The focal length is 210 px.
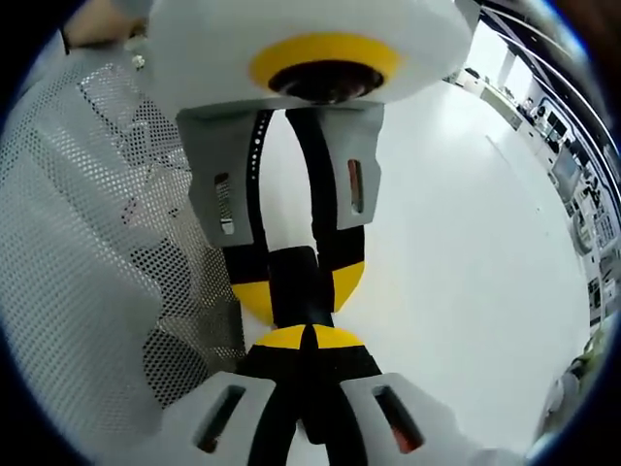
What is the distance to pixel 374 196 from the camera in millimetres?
89

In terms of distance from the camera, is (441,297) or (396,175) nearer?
(441,297)

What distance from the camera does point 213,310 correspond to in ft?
0.476

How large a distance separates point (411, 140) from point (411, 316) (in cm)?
24.5

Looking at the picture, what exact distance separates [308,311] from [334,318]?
0.033 m

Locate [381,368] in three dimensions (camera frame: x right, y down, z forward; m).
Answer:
(0.055, 0.102, 0.122)

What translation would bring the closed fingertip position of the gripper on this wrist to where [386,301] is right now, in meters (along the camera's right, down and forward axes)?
(0.051, -0.001, 0.019)

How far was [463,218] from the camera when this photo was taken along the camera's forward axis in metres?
0.192

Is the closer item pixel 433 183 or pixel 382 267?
pixel 382 267

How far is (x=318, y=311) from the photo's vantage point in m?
0.120

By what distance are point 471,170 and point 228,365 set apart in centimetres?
40.5

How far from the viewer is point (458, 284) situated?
6.06 inches

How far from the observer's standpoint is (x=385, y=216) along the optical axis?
0.184 m

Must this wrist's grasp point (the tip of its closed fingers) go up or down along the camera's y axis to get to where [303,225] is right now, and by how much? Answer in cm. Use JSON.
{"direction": "up", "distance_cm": 6.1}

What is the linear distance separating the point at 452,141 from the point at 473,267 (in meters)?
0.249

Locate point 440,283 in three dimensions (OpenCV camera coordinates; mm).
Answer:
(120, 47, 155)

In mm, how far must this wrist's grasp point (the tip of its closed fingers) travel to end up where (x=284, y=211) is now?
96

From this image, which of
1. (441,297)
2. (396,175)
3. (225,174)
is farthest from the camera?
(396,175)

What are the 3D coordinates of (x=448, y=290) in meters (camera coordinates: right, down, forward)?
(0.130, 0.054, 0.151)

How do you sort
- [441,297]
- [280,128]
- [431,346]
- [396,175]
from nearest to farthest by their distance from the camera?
[431,346], [441,297], [396,175], [280,128]

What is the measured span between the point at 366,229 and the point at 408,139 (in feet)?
0.606

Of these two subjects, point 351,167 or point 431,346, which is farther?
point 431,346

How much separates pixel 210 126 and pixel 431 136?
34.7 cm

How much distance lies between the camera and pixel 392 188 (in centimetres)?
20.3

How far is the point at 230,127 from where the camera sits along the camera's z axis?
57 mm

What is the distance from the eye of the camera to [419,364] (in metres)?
0.121

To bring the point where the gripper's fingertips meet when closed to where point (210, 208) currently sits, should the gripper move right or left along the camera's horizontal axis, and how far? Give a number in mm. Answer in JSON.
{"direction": "left", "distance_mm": 50}
